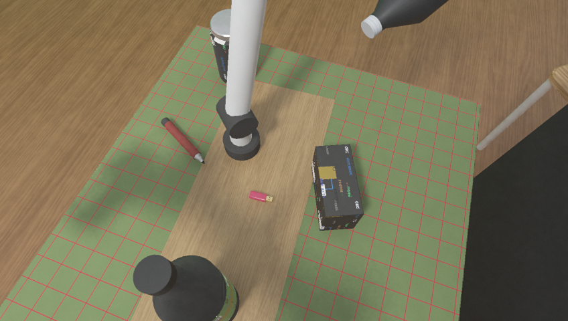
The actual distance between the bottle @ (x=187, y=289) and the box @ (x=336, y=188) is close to 0.297 m.
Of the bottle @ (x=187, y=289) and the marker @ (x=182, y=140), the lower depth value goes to the bottle.
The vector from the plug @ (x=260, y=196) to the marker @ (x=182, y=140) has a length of 0.194 m.
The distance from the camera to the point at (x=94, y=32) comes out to 1.726 m.
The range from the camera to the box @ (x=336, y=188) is 0.537 m.
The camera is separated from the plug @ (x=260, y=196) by 0.603 m.
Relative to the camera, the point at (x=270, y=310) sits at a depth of 0.525 m.
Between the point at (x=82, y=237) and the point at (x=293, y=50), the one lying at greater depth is the point at (x=293, y=50).
